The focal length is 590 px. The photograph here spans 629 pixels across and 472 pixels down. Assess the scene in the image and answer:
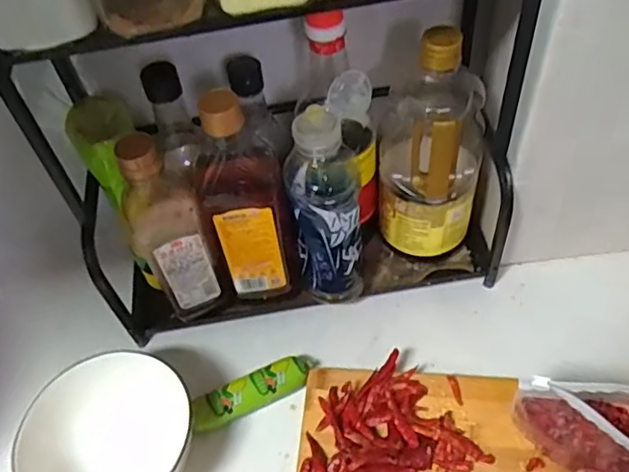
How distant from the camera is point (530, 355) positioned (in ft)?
2.138

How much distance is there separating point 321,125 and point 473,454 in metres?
0.316

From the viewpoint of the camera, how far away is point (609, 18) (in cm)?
41.2

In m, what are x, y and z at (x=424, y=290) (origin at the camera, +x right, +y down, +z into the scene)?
(0.120, 0.060, 0.646)

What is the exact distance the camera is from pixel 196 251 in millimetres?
554

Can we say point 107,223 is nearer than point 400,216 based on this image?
No

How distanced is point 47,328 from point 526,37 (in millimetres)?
573

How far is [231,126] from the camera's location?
1.534 feet

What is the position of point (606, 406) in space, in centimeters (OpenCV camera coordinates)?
(24.3, 14.2, 49.2)

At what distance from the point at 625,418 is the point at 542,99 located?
269 millimetres

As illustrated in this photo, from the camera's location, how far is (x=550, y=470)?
0.513 m

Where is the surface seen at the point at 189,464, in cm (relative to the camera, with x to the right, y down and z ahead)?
(-11.9, 21.6, 56.0)

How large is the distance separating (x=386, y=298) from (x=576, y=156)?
0.238m

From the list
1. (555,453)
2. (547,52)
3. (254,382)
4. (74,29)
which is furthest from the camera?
(254,382)

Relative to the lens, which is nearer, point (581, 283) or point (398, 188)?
point (398, 188)

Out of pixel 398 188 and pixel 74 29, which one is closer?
pixel 74 29

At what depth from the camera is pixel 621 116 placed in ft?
1.665

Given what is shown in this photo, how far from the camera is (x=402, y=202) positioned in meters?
0.597

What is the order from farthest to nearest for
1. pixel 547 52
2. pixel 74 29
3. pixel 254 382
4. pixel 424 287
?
pixel 424 287 > pixel 254 382 > pixel 547 52 > pixel 74 29

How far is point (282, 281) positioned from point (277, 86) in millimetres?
199

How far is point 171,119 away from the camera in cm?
54.2

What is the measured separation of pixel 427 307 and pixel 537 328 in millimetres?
124

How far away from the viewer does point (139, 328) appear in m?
0.646
